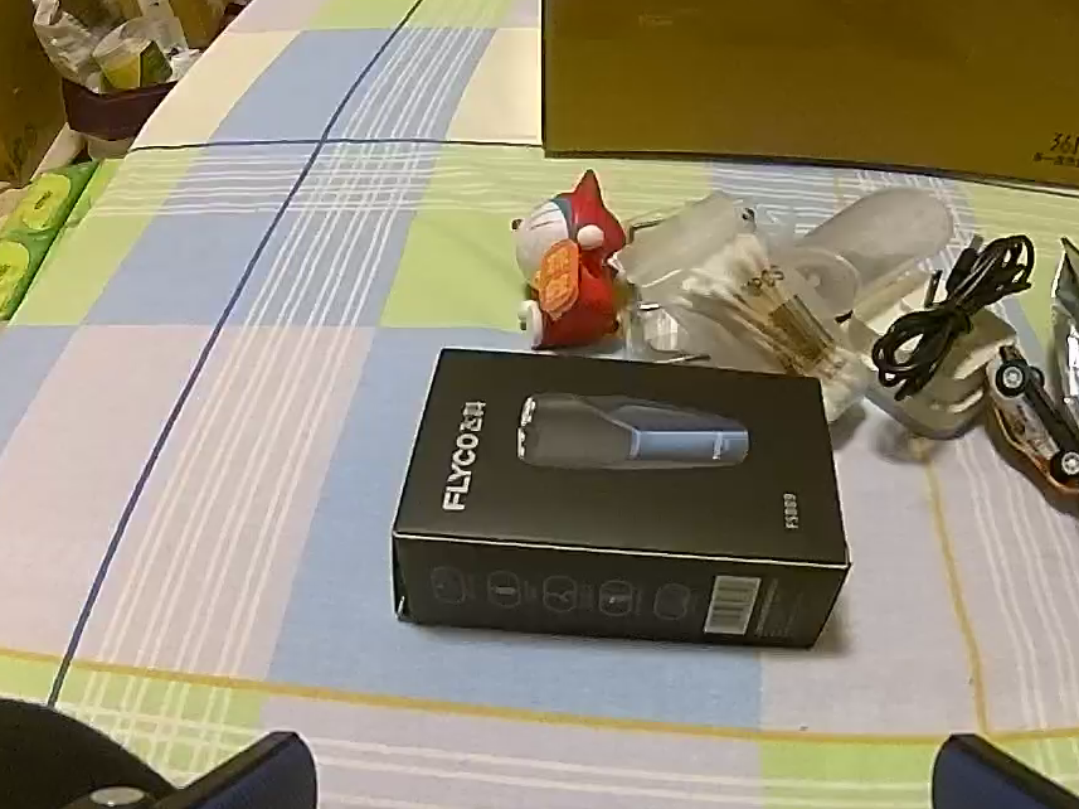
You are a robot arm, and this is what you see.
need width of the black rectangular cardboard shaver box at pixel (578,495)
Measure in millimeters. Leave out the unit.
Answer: 85
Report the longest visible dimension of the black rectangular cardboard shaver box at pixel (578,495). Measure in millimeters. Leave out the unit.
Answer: 123
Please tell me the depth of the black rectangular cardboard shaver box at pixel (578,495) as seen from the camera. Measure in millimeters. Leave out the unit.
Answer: 262
